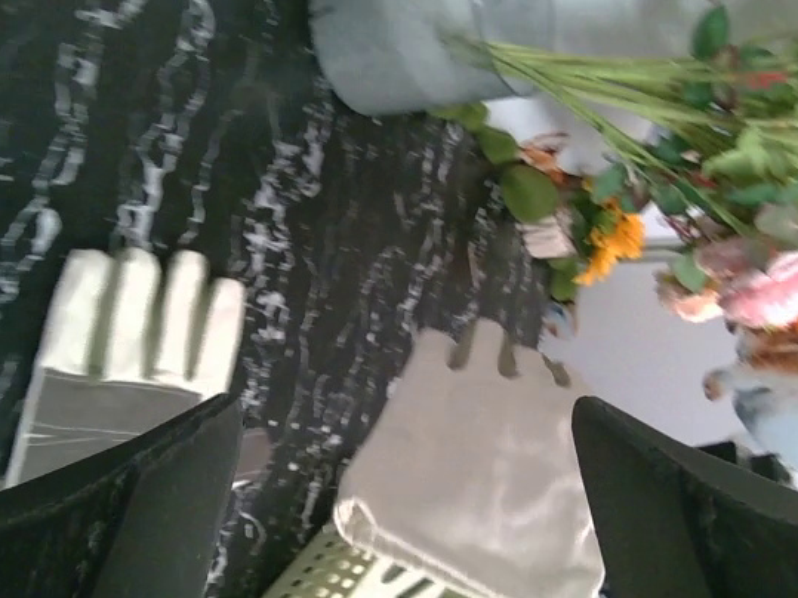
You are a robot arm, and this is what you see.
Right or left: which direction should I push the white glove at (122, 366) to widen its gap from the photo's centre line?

left

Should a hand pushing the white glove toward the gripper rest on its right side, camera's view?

no

